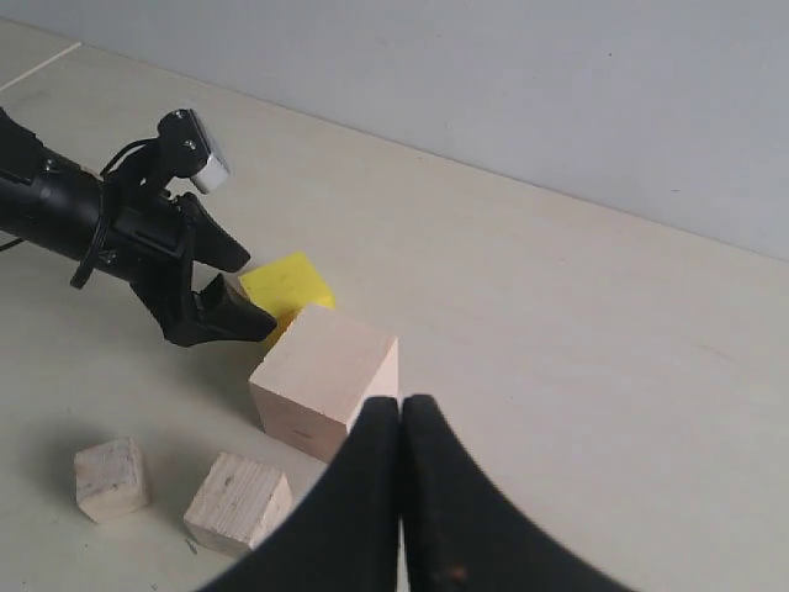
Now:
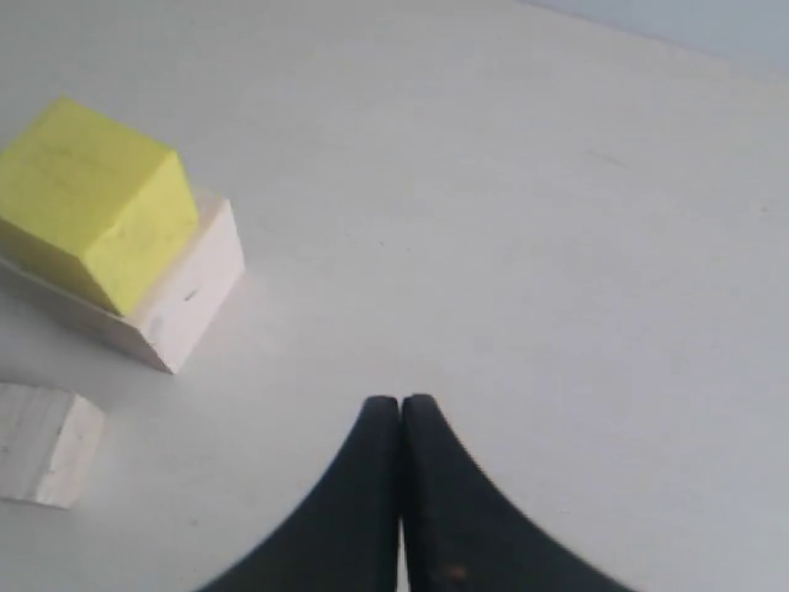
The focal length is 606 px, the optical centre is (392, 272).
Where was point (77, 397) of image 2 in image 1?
[283, 476]
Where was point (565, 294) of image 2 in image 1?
[673, 463]
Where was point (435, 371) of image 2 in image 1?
[552, 511]
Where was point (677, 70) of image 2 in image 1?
[786, 285]
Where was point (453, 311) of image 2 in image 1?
[570, 462]
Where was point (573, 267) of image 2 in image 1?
[682, 440]
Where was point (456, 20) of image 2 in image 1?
[587, 232]
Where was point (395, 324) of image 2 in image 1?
[519, 465]
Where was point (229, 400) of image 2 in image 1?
hidden
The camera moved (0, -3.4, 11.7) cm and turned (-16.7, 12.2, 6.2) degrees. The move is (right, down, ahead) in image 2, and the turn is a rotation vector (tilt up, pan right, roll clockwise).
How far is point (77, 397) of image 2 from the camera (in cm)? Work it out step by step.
In image 1: (283, 476)
Lens distortion: small
Corrected for the turn = (283, 476) rotated by (16.7, -12.2, -6.2) degrees = (166, 316)
Parallax in x = 166 - 77 = 89 px
Pixels from centre = 166 - 392 = -226 px
Depth = (focal length · move right - pixels from centre · move ahead) / parallax = (606 · 0 - (-226) · 11.7) / 89 = (0 - (-2644.2)) / 89 = 2644.2 / 89 = 29.7 cm
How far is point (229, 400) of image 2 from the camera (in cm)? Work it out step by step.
In image 1: hidden, so can't triangulate
Depth by eye ≈ 35.0 cm
